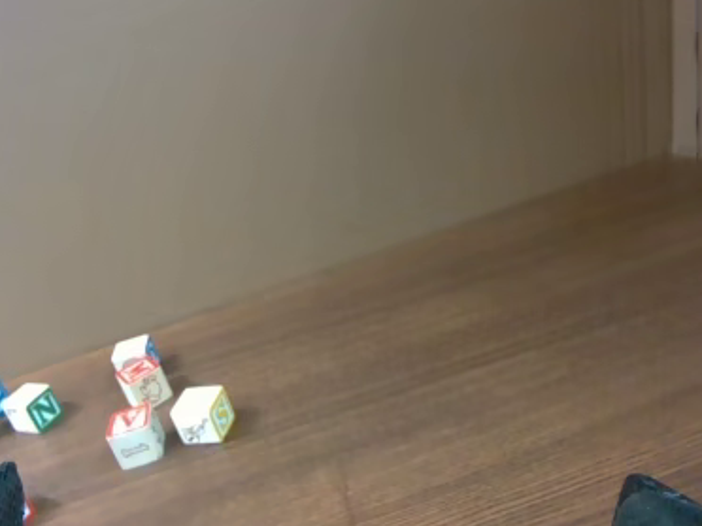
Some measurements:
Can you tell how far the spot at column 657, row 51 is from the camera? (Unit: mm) 669 mm
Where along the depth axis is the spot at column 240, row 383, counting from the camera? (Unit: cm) 49.0 cm
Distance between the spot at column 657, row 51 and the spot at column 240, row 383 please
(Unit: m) 0.555 m
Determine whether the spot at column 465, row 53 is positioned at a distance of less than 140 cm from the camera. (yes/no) Yes
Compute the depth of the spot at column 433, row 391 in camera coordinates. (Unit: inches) 16.7 in
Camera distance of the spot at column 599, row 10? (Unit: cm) 63.5 cm
